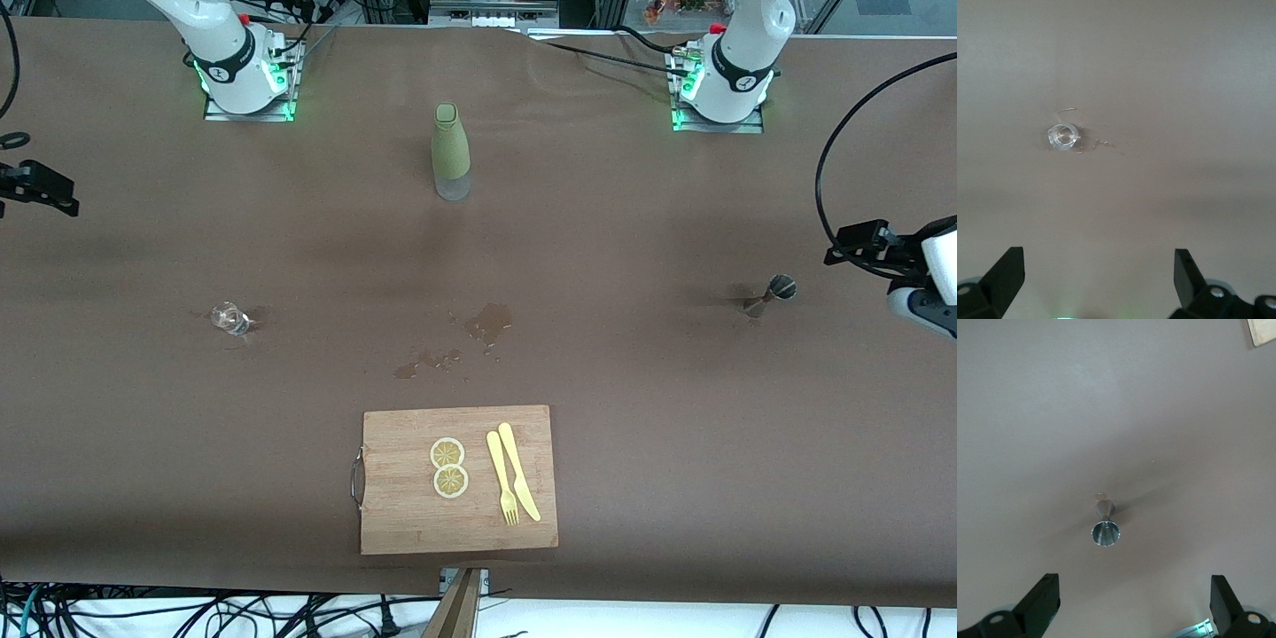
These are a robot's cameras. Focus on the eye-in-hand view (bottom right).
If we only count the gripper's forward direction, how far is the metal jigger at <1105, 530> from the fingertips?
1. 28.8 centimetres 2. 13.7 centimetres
1.

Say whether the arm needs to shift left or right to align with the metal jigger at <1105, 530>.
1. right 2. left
2.

